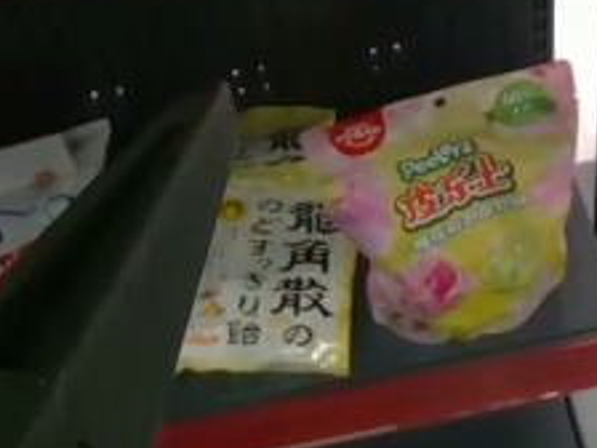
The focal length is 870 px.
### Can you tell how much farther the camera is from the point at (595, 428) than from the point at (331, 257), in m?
roughly 0.490 metres

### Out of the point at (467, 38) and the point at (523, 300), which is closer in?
the point at (523, 300)

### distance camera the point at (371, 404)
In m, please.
roughly 0.666 metres

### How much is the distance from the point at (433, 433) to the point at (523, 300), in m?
roughly 0.434 metres

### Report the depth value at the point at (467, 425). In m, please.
roughly 1.037 metres

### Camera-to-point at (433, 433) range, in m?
roughly 1.039 metres

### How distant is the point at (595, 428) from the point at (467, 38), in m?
roughly 0.653 metres

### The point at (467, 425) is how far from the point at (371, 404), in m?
roughly 0.411 metres

